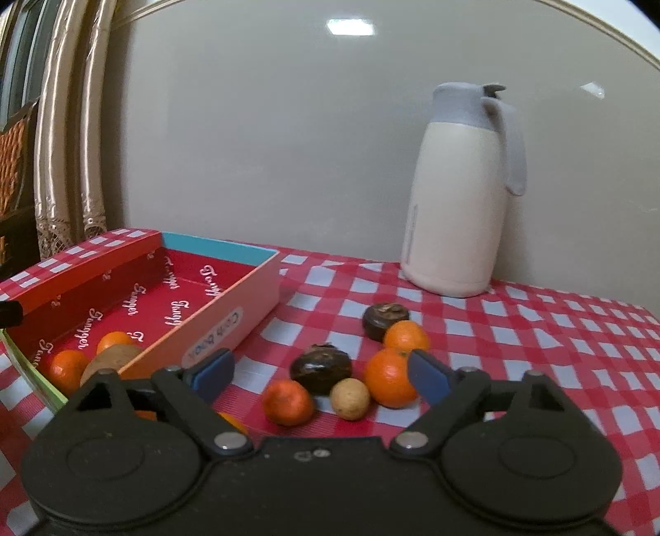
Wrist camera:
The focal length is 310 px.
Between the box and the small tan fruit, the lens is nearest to the small tan fruit.
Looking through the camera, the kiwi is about 14.2 cm away.
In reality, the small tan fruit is 2.5 cm wide.
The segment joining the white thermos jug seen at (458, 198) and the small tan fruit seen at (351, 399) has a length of 25.6 cm.
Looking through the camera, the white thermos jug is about 31.7 cm away.
